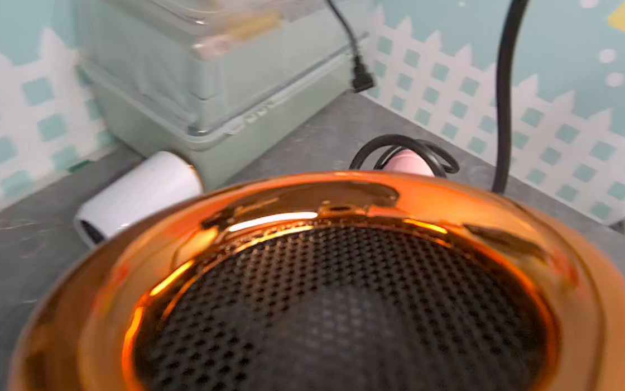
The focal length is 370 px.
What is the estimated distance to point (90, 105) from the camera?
53.5 cm

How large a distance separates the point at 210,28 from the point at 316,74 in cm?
20.1

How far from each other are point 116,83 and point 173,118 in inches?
3.61

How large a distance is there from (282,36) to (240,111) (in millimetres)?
107

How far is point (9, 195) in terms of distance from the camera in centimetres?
50.7

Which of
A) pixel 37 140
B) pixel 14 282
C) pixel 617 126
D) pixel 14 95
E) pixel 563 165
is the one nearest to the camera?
pixel 14 282

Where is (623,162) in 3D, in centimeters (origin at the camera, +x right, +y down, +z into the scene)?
(52.1, -5.1, 57.8)

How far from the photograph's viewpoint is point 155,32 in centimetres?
38.0

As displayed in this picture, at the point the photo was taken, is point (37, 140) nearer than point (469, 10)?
Yes

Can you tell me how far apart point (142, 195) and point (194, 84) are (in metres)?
0.126

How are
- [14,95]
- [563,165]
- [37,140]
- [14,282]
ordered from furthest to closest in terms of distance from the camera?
[563,165]
[37,140]
[14,95]
[14,282]

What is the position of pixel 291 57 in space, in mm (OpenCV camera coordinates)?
(-27, -179, 506)

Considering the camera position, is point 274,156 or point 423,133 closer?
point 274,156

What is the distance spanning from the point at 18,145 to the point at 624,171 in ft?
2.914

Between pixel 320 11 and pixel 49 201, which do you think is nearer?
pixel 49 201

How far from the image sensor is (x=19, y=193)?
20.20 inches

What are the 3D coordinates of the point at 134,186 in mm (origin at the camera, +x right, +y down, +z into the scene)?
(-190, -12, 425)

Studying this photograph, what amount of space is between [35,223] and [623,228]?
2.847ft

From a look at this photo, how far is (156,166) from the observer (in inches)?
17.47

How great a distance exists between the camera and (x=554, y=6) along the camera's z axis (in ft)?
1.698

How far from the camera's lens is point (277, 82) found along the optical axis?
0.501 meters

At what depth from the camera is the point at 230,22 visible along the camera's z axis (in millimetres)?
411

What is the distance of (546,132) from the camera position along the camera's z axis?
0.624 metres
